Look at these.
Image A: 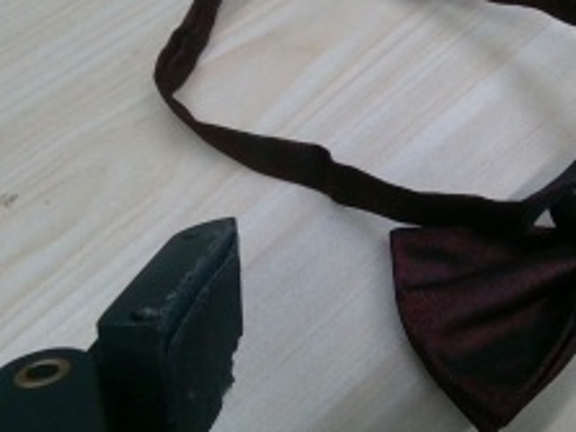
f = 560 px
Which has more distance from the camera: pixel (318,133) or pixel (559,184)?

Pixel (318,133)

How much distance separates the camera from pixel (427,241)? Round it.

15 cm

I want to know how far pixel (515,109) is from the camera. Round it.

17 cm

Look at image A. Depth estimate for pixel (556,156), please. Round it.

16 cm

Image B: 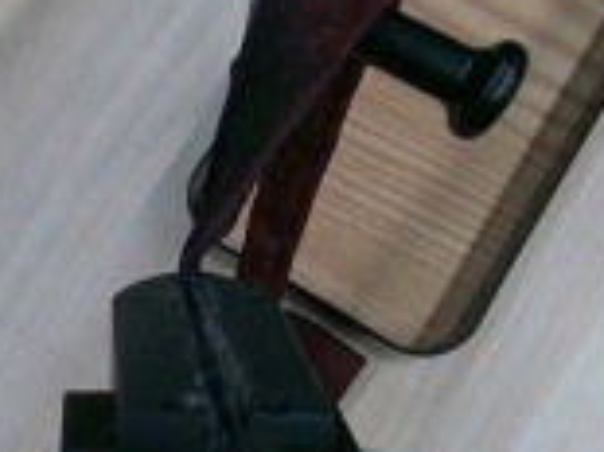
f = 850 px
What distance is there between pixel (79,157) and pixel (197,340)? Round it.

21 cm

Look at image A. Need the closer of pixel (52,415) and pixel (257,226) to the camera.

Pixel (52,415)

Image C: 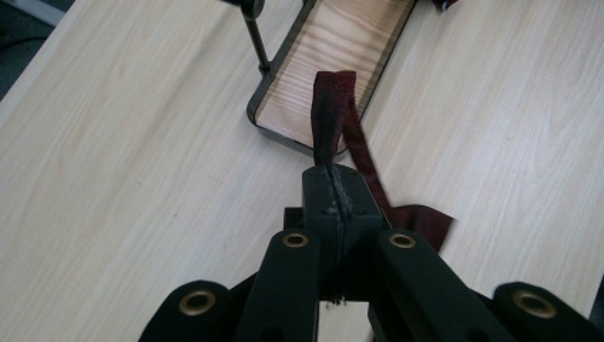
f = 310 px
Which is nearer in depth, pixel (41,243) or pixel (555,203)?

Pixel (555,203)

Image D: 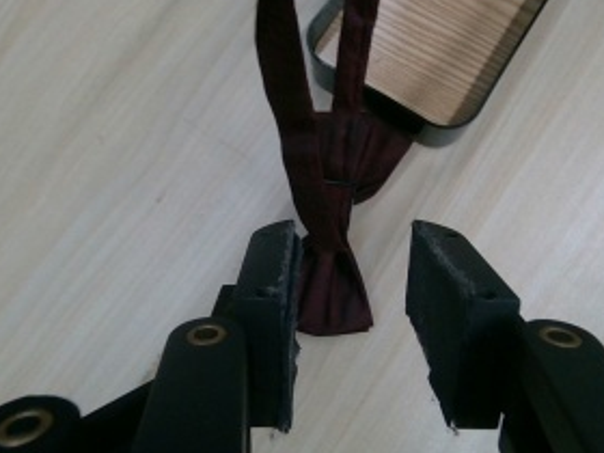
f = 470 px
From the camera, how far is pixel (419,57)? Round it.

26 cm

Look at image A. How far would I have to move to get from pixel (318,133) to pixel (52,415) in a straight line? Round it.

13 cm

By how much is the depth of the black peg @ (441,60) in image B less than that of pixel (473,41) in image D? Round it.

16 cm

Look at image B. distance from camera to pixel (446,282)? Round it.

29 cm

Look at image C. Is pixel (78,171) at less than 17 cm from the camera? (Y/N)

N

